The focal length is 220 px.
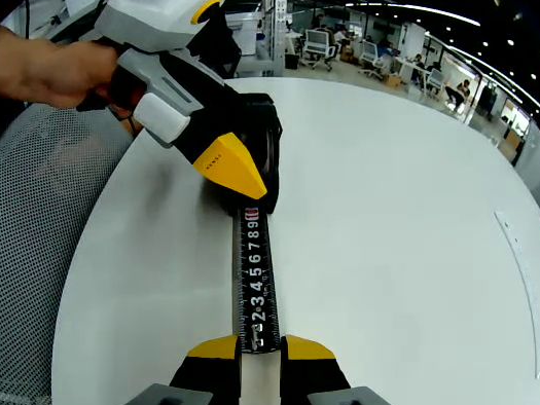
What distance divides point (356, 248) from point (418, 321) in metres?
0.084

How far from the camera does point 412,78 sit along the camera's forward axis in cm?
344.4

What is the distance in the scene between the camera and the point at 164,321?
0.121 m

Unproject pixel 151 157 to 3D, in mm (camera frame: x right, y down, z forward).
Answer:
(-151, -62, 248)

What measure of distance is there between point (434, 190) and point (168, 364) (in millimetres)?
340

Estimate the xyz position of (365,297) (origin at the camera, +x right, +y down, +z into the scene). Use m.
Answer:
(0.072, 0.069, 0.140)

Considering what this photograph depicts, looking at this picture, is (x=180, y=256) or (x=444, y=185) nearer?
(x=180, y=256)

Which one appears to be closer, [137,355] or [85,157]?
[137,355]

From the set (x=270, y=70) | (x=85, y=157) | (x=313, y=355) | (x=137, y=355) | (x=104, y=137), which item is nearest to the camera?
(x=313, y=355)

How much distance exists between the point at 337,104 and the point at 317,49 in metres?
3.934

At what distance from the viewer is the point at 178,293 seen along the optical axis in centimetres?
13.7

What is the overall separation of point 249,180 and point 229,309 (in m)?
0.088

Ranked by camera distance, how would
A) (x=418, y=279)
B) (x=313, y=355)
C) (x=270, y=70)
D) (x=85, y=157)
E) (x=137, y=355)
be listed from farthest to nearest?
(x=270, y=70), (x=85, y=157), (x=418, y=279), (x=137, y=355), (x=313, y=355)

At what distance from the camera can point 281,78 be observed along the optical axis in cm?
49.5

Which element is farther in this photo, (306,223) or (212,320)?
(306,223)

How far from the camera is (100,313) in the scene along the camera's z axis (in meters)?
0.116

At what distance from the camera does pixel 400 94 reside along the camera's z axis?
304.1 cm

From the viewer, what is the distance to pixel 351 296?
0.141 meters

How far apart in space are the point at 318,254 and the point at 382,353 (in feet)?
0.302

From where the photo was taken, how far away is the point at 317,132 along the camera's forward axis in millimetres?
291

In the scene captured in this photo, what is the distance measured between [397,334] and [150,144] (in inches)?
14.02

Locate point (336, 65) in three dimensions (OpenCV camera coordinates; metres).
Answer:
(1.425, -2.975, 3.836)

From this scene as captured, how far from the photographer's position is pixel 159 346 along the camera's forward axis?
108mm
